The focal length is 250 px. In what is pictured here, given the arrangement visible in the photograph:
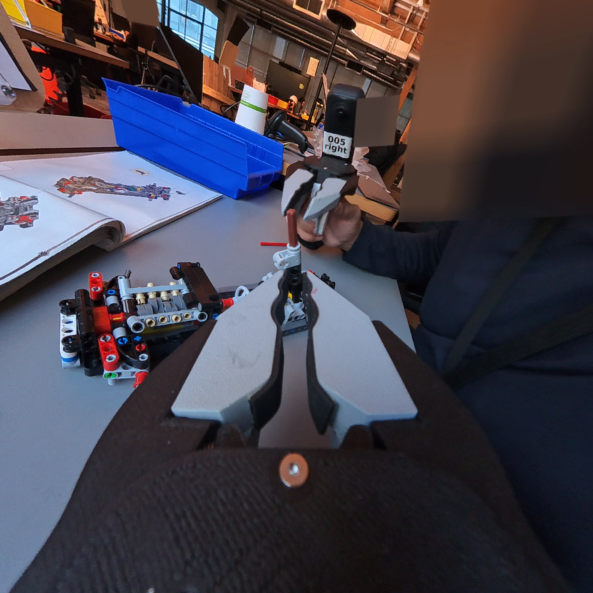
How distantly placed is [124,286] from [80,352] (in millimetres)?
49

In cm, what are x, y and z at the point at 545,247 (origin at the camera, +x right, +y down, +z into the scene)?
(22.4, -4.4, 22.3)

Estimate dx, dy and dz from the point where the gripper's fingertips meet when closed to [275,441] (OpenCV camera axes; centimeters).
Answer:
(-1.4, 11.2, 1.4)

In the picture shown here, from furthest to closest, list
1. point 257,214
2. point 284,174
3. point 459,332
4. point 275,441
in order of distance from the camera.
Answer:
point 284,174 > point 257,214 > point 459,332 > point 275,441

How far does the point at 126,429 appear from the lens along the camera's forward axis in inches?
2.37

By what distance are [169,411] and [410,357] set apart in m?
0.07

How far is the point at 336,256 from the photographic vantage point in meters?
0.45

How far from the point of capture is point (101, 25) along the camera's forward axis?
3.73 meters

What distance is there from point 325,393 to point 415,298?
488 millimetres

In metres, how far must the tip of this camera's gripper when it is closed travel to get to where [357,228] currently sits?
0.27

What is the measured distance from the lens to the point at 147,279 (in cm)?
24.0

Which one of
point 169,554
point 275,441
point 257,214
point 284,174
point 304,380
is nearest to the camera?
point 169,554

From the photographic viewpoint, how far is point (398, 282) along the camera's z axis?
1.621ft

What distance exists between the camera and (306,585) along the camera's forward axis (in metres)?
0.04

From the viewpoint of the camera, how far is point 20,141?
36.8 cm

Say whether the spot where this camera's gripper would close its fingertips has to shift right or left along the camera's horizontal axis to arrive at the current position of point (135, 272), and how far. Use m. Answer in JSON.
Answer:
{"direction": "left", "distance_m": 0.157}

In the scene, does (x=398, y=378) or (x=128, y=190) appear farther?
(x=128, y=190)

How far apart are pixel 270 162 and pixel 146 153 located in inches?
10.57

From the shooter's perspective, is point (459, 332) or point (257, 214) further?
point (257, 214)

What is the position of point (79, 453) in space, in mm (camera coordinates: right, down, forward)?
(-112, 81, 128)

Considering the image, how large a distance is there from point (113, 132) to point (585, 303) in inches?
31.65

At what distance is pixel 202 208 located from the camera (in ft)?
1.33

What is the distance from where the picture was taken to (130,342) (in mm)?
156

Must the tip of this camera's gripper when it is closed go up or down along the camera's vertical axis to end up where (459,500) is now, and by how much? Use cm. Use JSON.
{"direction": "down", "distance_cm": 5.3}

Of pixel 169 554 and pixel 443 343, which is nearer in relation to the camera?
pixel 169 554

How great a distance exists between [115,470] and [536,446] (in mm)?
272

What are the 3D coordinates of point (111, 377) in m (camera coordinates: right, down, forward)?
(-0.111, 0.048, 0.149)
